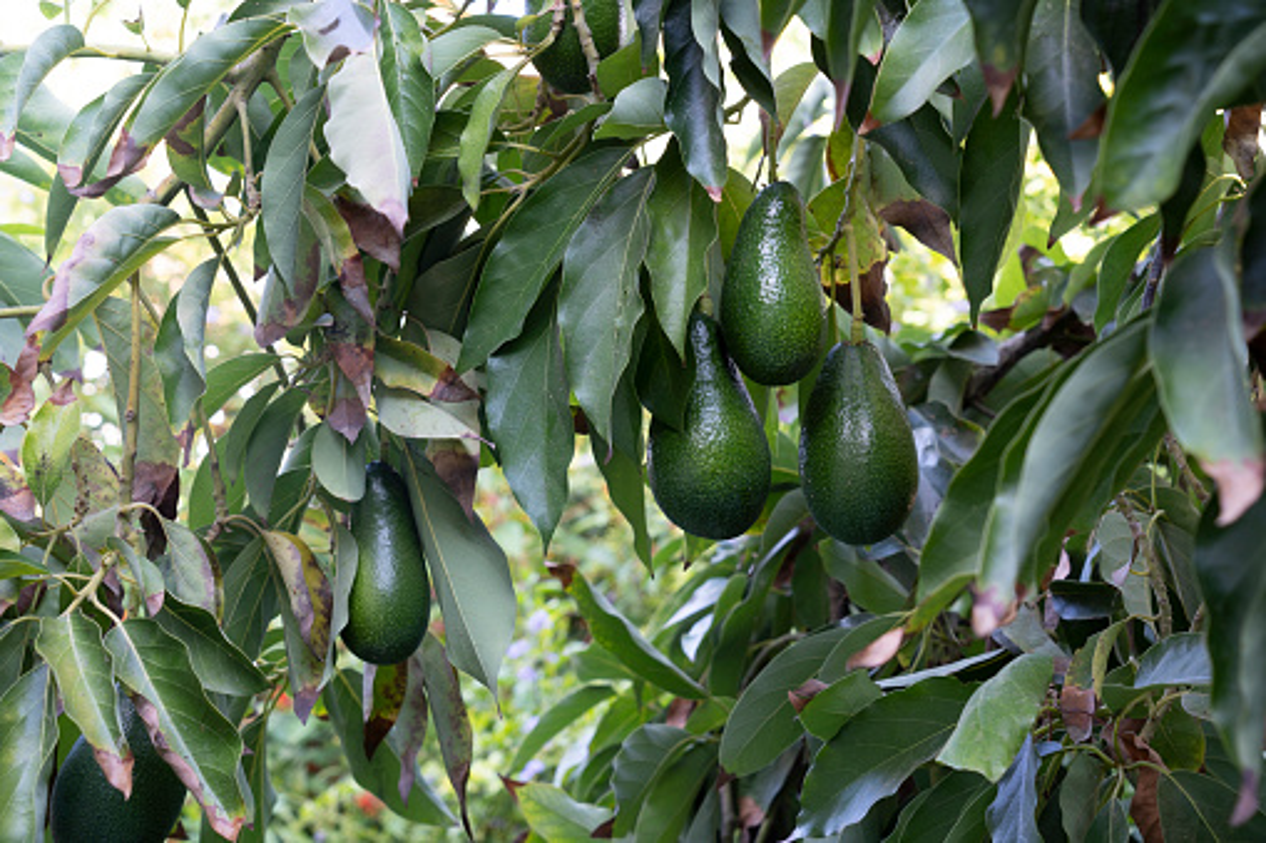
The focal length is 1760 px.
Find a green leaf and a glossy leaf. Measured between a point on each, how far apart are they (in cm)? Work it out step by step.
Green leaf: at (1210, 374), depth: about 61.8 cm
Glossy leaf: at (605, 294), depth: about 93.2 cm
Difference in the image plane: about 22.3 cm
Depth difference = 93.2 - 61.8 = 31.4 cm
Distance = sqrt(difference in the image plane^2 + depth difference^2) = sqrt(22.3^2 + 31.4^2) = 38.5 cm
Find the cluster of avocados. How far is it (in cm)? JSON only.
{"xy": [782, 356], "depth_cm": 95.1}
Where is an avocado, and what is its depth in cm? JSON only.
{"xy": [710, 446], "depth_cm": 97.2}
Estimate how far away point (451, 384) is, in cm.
94.6
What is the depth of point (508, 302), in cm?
95.1
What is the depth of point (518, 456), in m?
0.963
